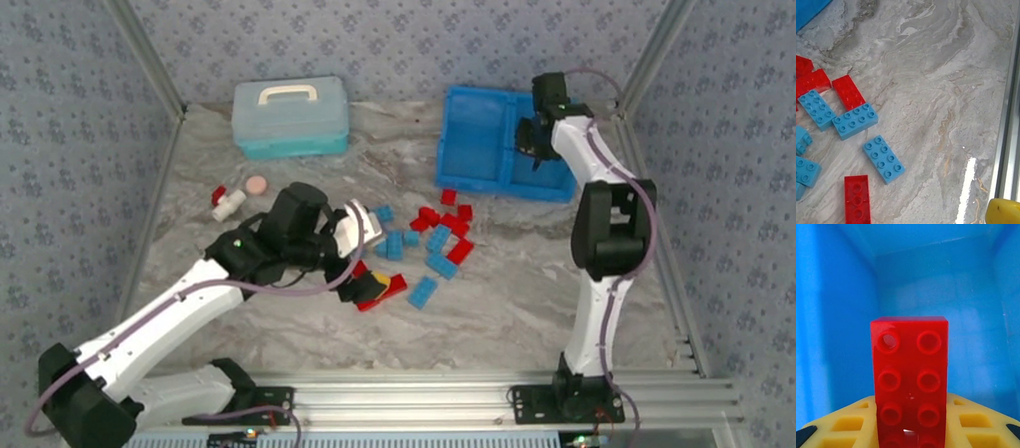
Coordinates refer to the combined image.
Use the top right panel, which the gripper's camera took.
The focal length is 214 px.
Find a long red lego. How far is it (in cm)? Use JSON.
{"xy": [857, 199], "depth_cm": 27.4}
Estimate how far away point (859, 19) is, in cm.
43.8
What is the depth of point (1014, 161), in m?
0.32
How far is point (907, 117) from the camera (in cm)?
34.6
